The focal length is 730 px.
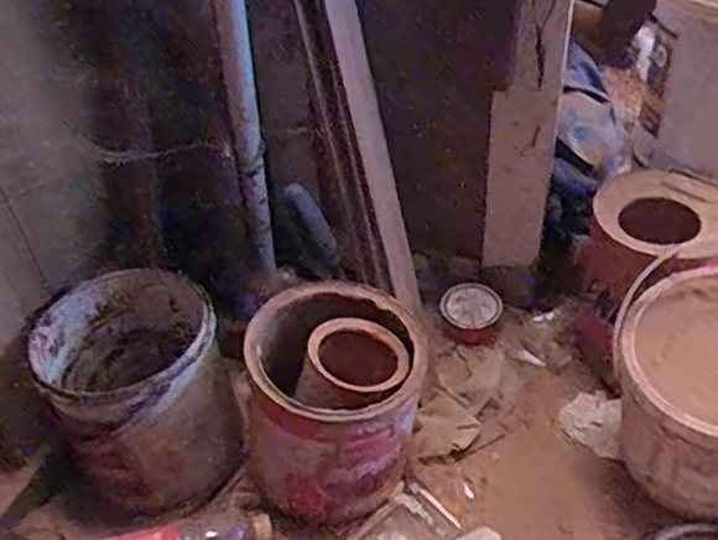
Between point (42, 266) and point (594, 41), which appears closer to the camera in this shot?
point (42, 266)

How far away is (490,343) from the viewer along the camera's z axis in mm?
901

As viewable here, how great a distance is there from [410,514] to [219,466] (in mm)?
212

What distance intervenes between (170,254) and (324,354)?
215 millimetres

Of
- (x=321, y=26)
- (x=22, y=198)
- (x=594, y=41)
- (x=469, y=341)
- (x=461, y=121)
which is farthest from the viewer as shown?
(x=594, y=41)

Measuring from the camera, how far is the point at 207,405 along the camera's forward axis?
0.743 m

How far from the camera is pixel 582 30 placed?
1.089 meters

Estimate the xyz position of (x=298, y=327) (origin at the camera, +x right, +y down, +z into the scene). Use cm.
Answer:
(-6.1, 5.8, 74.0)

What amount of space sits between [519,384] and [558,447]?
0.303 ft

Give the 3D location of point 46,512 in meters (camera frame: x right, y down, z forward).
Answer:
(-0.339, 0.262, 0.789)

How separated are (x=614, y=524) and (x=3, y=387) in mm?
620

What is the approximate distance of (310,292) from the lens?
0.754 meters

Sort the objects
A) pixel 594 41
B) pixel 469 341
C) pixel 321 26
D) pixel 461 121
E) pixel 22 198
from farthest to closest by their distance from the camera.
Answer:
pixel 594 41, pixel 469 341, pixel 461 121, pixel 321 26, pixel 22 198

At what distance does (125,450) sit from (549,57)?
1.970 ft

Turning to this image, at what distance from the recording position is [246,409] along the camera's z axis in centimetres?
72.3

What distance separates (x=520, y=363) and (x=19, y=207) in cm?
58.5

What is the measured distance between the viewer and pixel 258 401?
705 mm

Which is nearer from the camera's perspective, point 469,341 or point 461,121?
point 461,121

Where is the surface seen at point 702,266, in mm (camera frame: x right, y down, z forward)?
(341, -3, 724)

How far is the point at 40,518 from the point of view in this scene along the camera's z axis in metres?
0.791

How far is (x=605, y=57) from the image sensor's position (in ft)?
3.763

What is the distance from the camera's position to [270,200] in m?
0.871

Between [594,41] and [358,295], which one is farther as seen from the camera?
[594,41]
